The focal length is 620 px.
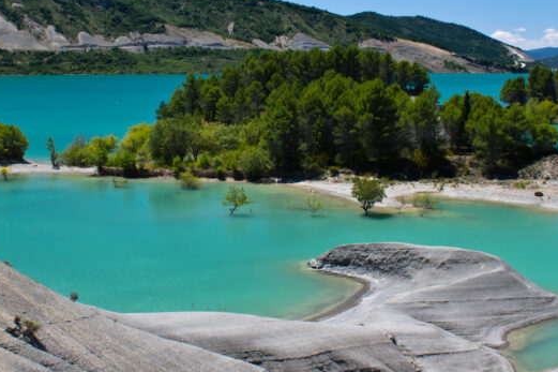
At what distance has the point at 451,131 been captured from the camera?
72.6 metres

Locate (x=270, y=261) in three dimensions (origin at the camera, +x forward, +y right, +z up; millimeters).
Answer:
(41196, -599, -4846)

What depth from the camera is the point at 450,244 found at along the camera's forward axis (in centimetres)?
4408

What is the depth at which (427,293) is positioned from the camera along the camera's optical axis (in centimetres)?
3017

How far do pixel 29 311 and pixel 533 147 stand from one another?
62559mm

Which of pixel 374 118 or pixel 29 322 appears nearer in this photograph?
pixel 29 322

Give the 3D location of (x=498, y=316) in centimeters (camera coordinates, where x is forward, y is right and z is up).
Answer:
(2925, 986, -583)

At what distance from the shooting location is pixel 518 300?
30.7 meters

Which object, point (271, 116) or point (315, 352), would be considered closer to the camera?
point (315, 352)

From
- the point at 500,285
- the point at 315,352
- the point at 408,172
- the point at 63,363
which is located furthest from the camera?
the point at 408,172

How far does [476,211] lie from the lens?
183ft

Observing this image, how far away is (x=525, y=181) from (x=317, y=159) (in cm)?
2140

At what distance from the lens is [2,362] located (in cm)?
1405

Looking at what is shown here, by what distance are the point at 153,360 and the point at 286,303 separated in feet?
55.2

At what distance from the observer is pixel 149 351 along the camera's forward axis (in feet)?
55.3

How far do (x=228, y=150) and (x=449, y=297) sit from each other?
4744cm

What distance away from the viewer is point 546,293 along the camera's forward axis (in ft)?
106

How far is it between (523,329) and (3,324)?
22.4 m

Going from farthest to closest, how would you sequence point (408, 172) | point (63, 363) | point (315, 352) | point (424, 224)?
point (408, 172) > point (424, 224) > point (315, 352) > point (63, 363)

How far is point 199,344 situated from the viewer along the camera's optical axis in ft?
63.7

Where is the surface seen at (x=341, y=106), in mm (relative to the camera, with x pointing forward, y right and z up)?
(70348, 6983, 9023)

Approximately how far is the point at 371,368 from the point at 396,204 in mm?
38195

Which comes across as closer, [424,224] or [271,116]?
[424,224]
